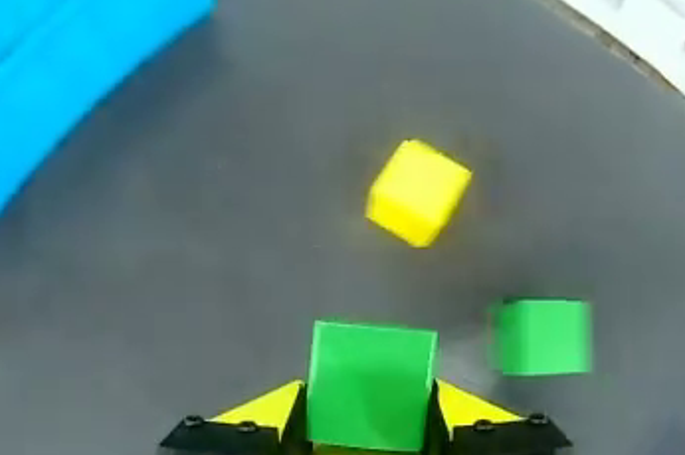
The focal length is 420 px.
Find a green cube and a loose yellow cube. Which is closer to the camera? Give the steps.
Green cube: pixel (371, 378), depth ~ 10.2 cm
Loose yellow cube: pixel (420, 188), depth ~ 16.8 cm
Comparison: 10.2 < 16.8
Closer: green cube
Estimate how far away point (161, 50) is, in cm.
21.9
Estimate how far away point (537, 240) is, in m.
0.19
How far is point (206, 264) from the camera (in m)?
0.18
